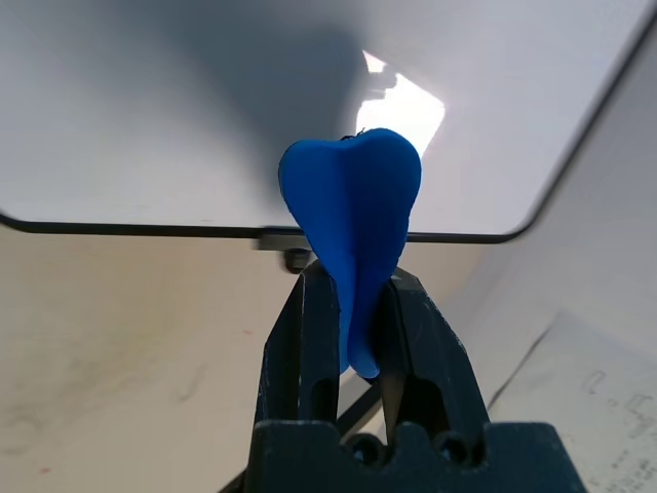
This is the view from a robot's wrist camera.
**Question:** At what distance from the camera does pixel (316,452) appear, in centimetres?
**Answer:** roughly 6.0 centimetres

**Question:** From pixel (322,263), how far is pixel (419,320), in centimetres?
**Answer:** roughly 2.9 centimetres

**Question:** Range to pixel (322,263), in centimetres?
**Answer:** roughly 10.6 centimetres

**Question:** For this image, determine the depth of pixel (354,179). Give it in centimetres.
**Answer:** roughly 9.9 centimetres

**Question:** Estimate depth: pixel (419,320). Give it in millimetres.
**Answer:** roughly 94 millimetres

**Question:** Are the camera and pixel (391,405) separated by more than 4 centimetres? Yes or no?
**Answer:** yes

